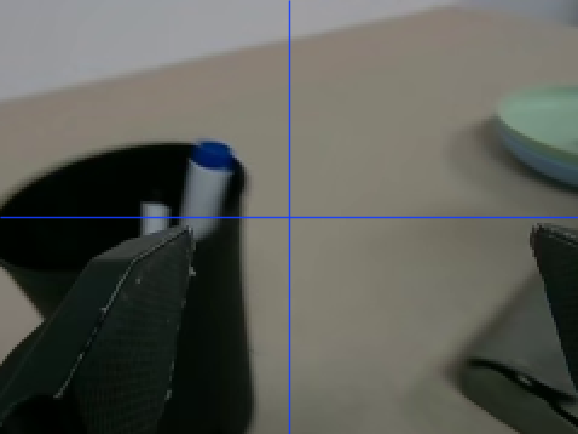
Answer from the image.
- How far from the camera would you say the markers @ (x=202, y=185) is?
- 0.177m
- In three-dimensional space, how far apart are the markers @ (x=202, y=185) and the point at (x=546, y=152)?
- 0.273m
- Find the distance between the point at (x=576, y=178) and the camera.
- 0.338m
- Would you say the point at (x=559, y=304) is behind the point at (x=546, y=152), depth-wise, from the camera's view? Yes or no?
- no
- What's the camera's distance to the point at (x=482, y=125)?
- 0.456m
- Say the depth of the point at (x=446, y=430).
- 0.209m
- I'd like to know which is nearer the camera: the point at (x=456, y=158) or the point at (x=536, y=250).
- the point at (x=536, y=250)
